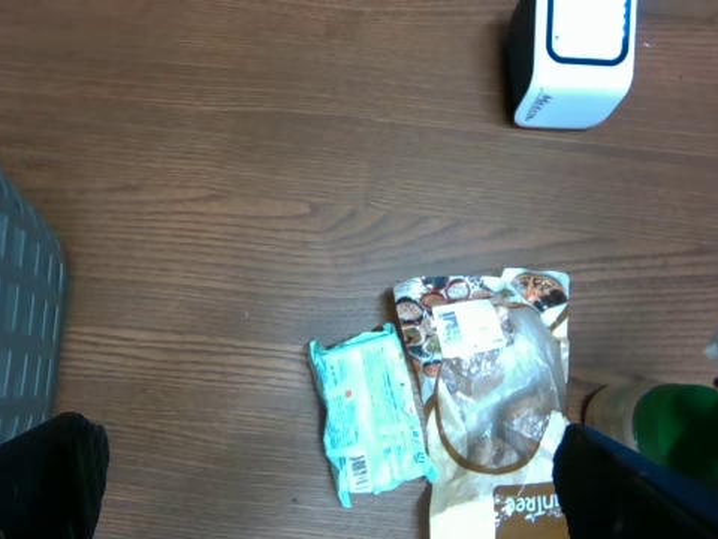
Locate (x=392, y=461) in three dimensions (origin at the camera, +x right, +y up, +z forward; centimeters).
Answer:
(2.4, -14.2, 36.1)

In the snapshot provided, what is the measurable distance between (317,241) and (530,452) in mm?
231

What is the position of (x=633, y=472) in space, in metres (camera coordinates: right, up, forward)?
(0.042, -0.031, 0.076)

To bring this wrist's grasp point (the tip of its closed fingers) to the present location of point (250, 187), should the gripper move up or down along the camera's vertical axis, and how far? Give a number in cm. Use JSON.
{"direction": "up", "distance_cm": 10.5}

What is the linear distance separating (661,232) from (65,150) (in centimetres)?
54.3

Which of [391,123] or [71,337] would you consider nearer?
[71,337]

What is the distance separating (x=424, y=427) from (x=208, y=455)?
16.5 cm

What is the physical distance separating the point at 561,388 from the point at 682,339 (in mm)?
141

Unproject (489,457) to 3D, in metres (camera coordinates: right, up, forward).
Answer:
(0.097, -0.140, 0.367)

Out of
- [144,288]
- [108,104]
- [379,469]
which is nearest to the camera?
[379,469]

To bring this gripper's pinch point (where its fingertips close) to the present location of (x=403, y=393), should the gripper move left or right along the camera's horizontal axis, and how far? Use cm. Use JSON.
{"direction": "right", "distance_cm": 4.0}

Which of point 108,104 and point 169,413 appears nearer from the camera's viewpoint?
point 169,413

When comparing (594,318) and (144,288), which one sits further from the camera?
(594,318)

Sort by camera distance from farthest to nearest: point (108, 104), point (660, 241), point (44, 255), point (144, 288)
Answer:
point (660, 241)
point (108, 104)
point (144, 288)
point (44, 255)

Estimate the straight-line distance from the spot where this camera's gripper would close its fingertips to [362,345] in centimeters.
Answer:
27.4

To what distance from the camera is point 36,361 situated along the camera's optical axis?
294mm

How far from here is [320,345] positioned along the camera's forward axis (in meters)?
0.378

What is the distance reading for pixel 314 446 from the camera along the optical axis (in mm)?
375

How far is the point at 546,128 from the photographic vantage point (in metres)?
0.474

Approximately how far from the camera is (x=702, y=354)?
44.2cm

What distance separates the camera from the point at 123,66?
1.413 feet

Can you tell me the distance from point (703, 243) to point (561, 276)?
0.520 ft

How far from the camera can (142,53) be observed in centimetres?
43.7

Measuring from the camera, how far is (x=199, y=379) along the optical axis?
0.375 metres

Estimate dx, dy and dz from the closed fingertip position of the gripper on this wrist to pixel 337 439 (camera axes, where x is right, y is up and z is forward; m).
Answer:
(-0.009, -0.092, 0.266)

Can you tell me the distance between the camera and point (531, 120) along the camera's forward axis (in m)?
0.461

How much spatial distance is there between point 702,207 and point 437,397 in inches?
12.82
